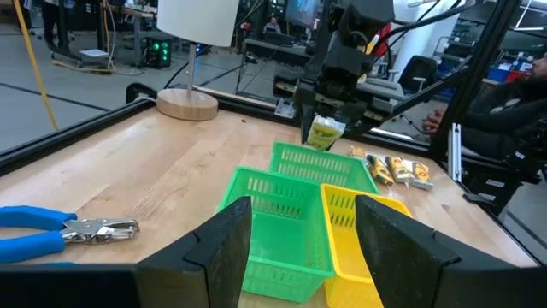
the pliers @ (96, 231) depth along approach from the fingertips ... 13.1 cm
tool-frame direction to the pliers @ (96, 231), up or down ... down
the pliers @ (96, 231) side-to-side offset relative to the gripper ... 18.7 cm left
